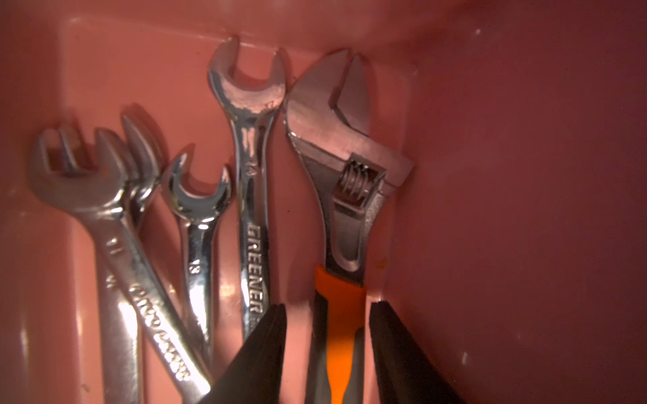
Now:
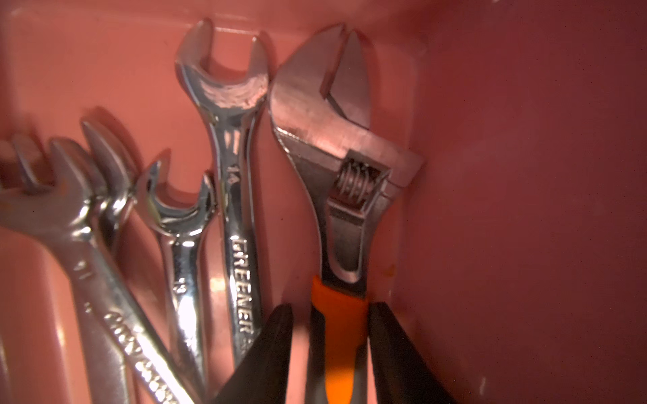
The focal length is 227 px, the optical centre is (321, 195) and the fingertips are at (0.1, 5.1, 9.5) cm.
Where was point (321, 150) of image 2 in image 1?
[328, 152]
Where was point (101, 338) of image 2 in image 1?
[119, 311]
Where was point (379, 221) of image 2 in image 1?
[376, 216]
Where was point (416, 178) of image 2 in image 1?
[407, 180]
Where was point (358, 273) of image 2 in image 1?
[358, 263]
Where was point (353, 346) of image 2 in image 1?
[352, 329]
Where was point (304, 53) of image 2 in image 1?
[316, 71]
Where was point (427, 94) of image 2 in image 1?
[417, 109]
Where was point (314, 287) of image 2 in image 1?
[318, 274]
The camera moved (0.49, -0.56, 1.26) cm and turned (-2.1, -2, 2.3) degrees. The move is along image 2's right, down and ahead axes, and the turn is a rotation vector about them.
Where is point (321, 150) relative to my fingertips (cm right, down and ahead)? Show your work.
In image 1: (328, 152)
Lens distortion: small
Without the rotation = (328, 152) rotated by (2.1, 2, -2.3) degrees = (334, 143)
Disparity in x = 334 - 321 = 13 px
Pixels from centre = 334 - 321 = 13 px
Depth = (focal length × move right - pixels from centre × move ahead) / disparity = (227 × 0.49 - 13 × 1.26) / 13 = (111.23 - 16.38) / 13 = 94.85 / 13 = 7.3 cm
Right of the camera = (x - centre x) × depth / focal length = (321 - 321) × 7.3 / 227 = 0.0 cm
Down from the camera = (y - centre y) × depth / focal length = (150 - 195) × 7.3 / 227 = -1.4 cm
Offset = (right, down, depth) - fingertips = (0.0, -1.4, 7.3) - (0.1, 5.1, 9.5) = (-0.1, -6.5, -2.2) cm
If I closed now, would that point be between the fingertips? no
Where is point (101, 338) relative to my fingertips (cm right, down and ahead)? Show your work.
In image 1: (119, 311)
Lens distortion: small
Without the rotation = (119, 311) rotated by (2.1, 2, -2.3) degrees = (141, 305)
Disparity in x = 141 - 101 = 40 px
Pixels from centre = 141 - 321 = -180 px
Depth = (focal length × move right - pixels from centre × move ahead) / disparity = (227 × 0.49 - (-180) × 1.26) / 40 = (111.23 - (-226.8)) / 40 = 338.03 / 40 = 8.5 cm
Right of the camera ≈ -8.2 cm
Down from the camera ≈ 5.0 cm
Offset = (right, down, depth) - fingertips = (-8.2, 5.0, 8.5) - (0.1, 5.1, 9.5) = (-8.3, -0.1, -1.0) cm
If I closed now, would that point be between the fingertips? no
